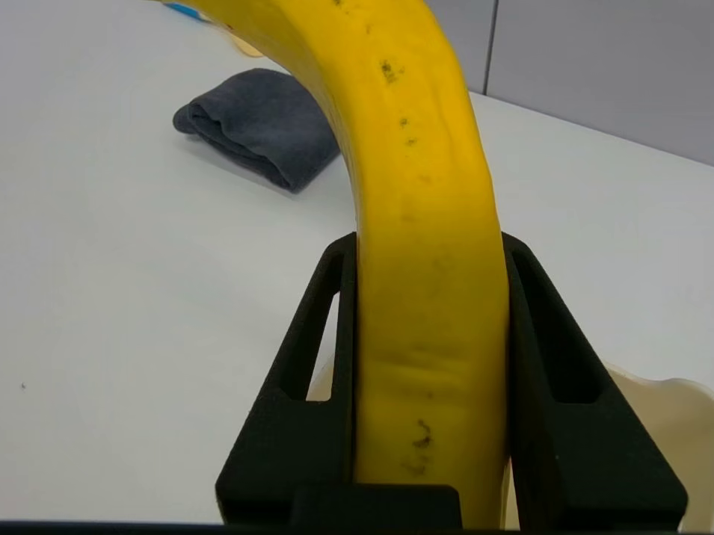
[INFO] the spot at pixel (190,332) depth value: 0.324 m
[INFO] estimated depth of the spot at pixel (30,461): 0.285 m
[INFO] range to the spot at pixel (45,317): 0.341 m
[INFO] the spot at pixel (190,114) range from camera: 0.380 m
[INFO] the spot at pixel (115,414) camera depth: 0.297 m
[INFO] closer to viewer the spot at pixel (300,190) vs the spot at pixel (432,335): the spot at pixel (432,335)
